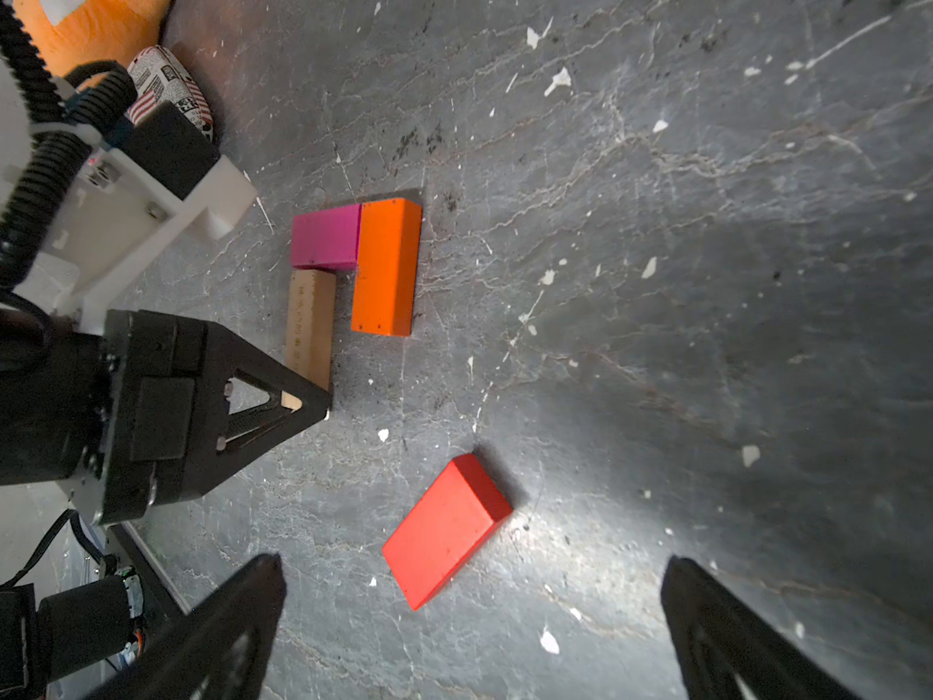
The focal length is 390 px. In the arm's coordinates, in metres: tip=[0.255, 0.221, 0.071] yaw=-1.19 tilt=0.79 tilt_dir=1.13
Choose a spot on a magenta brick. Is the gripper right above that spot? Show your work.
Magenta brick: pixel (326, 231)
Where the gripper would land: (574, 510)
Offset right in the image ≈ -0.131 m
Offset up in the image ≈ 0.120 m
Image right, in the arm's axes = (cos(yaw), sin(yaw)) = (cos(-1.19), sin(-1.19)) = (0.372, -0.928)
Image up, in the arm's axes = (-sin(yaw), cos(yaw)) = (0.928, 0.372)
Move = offset right · image right + offset up · image up = -0.131 · (0.372, -0.928) + 0.120 · (0.928, 0.372) = (0.063, 0.166) m
New position = tip + move = (0.255, 0.221) + (0.063, 0.166) = (0.318, 0.387) m
Length of the move = √(0.063² + 0.166²) = 0.178 m
Lined up (within 0.02 m)? 0.178 ≥ 0.02, so no
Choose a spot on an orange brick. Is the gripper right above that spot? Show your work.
Orange brick: pixel (380, 302)
Where the gripper would land: (574, 510)
Offset right in the image ≈ -0.088 m
Offset up in the image ≈ 0.079 m
Image right, in the arm's axes = (cos(yaw), sin(yaw)) = (cos(-1.19), sin(-1.19)) = (0.372, -0.928)
Image up, in the arm's axes = (-sin(yaw), cos(yaw)) = (0.928, 0.372)
Move = offset right · image right + offset up · image up = -0.088 · (0.372, -0.928) + 0.079 · (0.928, 0.372) = (0.041, 0.111) m
New position = tip + move = (0.255, 0.221) + (0.041, 0.111) = (0.296, 0.332) m
Length of the move = √(0.041² + 0.111²) = 0.118 m
Lined up (within 0.02 m)? 0.118 ≥ 0.02, so no
